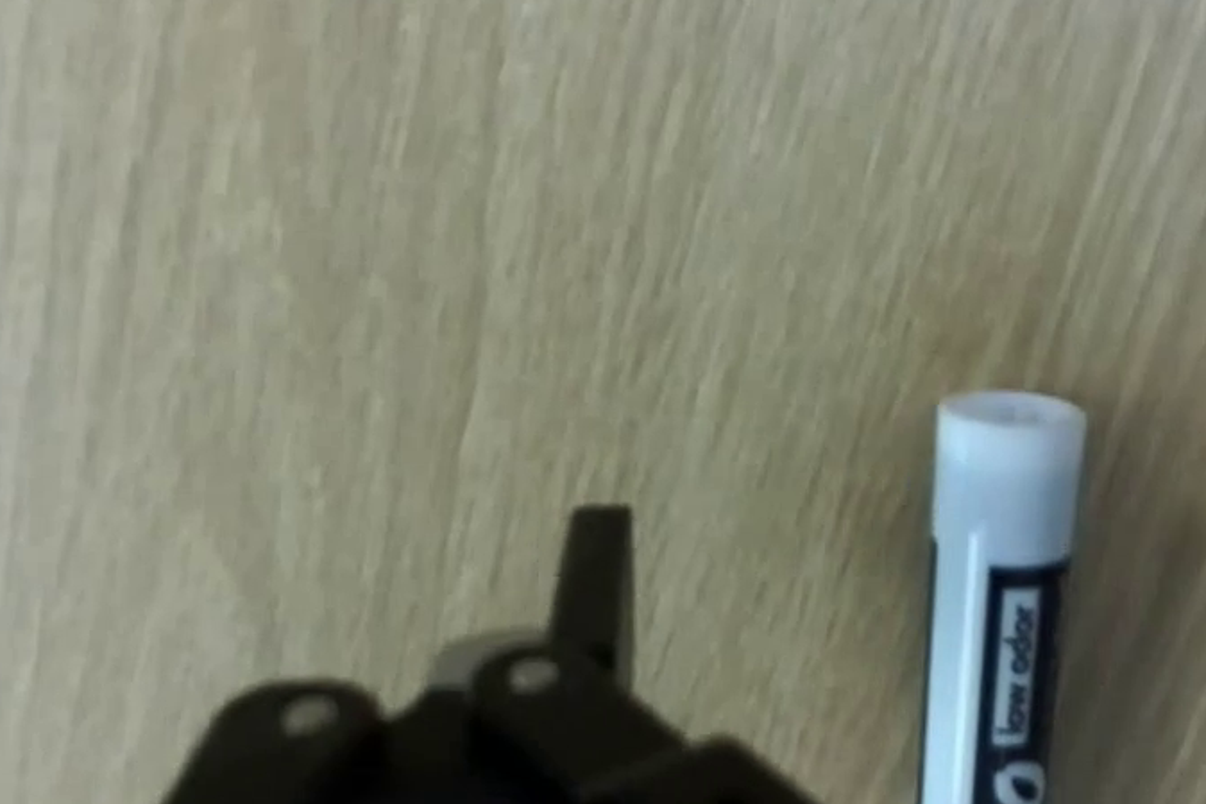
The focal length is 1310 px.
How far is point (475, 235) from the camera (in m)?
0.176
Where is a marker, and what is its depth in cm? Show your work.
Pixel: (1011, 434)
Edge pixels: (929, 621), (1059, 628)
Span in the image = √((1059 - 929)² + (628 - 621)²) = 130 px
Real span ≈ 1.6 cm
Distance = focal length × real span / span in the image = 1310 × 1.6 / 130 = 16.1 cm
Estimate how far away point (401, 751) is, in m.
0.115
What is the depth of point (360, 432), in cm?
18.5
